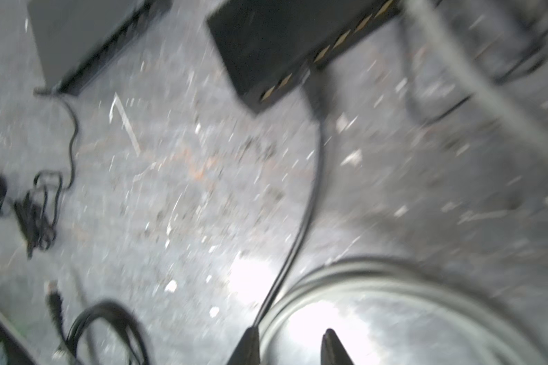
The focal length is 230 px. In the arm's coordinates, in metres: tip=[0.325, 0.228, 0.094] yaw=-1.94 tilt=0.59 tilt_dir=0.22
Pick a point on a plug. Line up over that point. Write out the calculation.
Plug: pixel (314, 93)
Spot straight below the gripper: (327, 281)
Offset right in the image ≈ -0.007 m
Offset up in the image ≈ 0.127 m
Image right, in the arm's axes = (cos(yaw), sin(yaw)) = (cos(-1.94), sin(-1.94)) = (-0.361, -0.933)
Image up, in the arm's axes = (-sin(yaw), cos(yaw)) = (0.933, -0.361)
Move = offset right × image right + offset up × image up = -0.007 × (-0.361, -0.933) + 0.127 × (0.933, -0.361) = (0.121, -0.039) m
Target = tip + move = (0.325, 0.228) + (0.121, -0.039) = (0.446, 0.189) m
Length of the move = √(0.121² + (-0.039)²) = 0.127 m
Lined up to begin with (within 0.02 m)? 0.127 ≥ 0.02, so no
